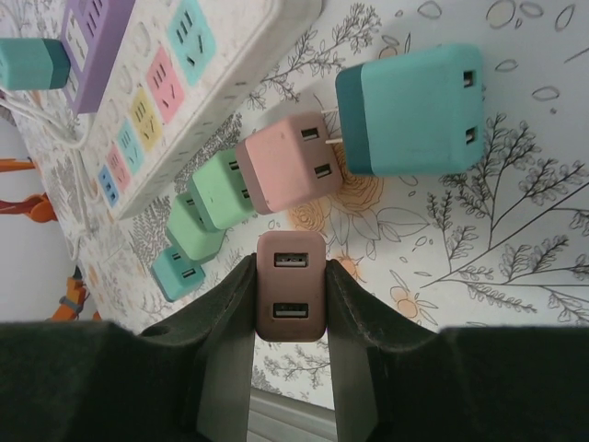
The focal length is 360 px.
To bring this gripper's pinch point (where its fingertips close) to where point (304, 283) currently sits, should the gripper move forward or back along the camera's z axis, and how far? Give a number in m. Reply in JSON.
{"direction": "back", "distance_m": 0.019}

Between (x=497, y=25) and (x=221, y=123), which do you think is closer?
(x=497, y=25)

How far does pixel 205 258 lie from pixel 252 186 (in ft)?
0.384

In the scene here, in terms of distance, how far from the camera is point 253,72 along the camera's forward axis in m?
0.180

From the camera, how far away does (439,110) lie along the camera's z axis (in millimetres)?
112

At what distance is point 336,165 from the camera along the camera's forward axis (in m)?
0.176

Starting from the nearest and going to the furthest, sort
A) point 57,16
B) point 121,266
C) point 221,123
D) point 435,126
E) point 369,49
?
point 435,126 < point 369,49 < point 221,123 < point 57,16 < point 121,266

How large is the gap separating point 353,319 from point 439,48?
8.6cm

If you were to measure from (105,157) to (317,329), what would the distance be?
277 mm

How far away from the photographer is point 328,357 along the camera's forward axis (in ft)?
0.773

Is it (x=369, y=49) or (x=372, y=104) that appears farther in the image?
(x=369, y=49)

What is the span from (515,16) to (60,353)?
5.58 inches

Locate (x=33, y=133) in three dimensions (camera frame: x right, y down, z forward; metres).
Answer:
(-0.457, -0.149, 0.623)

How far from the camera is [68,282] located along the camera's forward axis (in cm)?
76.3

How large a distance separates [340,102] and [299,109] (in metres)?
0.055

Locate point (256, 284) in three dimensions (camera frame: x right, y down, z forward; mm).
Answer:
(-14, 23, 127)

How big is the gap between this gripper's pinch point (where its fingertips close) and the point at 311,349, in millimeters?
119

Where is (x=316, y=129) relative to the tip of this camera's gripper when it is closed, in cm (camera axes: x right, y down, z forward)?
(1.1, -6.2, 2.1)

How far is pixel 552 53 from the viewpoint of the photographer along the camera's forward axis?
0.108 metres

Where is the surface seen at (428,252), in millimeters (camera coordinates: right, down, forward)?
(58, 15, 160)

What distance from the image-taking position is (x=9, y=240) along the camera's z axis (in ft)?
2.338

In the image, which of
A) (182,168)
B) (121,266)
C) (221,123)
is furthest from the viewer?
(121,266)

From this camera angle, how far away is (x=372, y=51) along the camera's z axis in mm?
148

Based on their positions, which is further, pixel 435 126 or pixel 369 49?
pixel 369 49

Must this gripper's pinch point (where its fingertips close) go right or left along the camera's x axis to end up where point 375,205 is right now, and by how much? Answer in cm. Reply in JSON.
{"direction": "right", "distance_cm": 3.9}

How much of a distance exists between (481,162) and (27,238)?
0.864 meters

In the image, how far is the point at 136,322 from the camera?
0.543 meters
